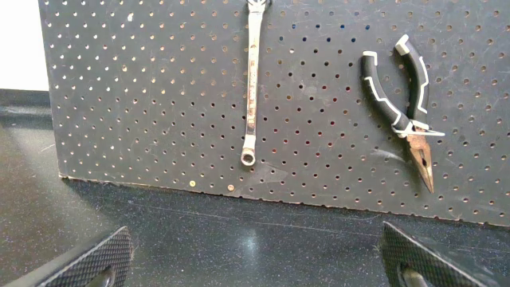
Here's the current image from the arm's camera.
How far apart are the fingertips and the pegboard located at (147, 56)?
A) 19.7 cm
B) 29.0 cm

B

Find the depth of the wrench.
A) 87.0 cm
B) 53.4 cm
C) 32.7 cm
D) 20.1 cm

C

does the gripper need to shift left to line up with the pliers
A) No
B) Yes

A

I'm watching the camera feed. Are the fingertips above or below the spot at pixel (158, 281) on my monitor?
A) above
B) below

A

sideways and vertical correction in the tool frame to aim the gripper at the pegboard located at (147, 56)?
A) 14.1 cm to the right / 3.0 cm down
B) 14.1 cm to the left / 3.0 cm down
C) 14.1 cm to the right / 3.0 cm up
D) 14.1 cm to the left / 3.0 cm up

D

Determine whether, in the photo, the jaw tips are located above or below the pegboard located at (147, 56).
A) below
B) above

A

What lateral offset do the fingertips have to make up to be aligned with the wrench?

1.4 cm to the left

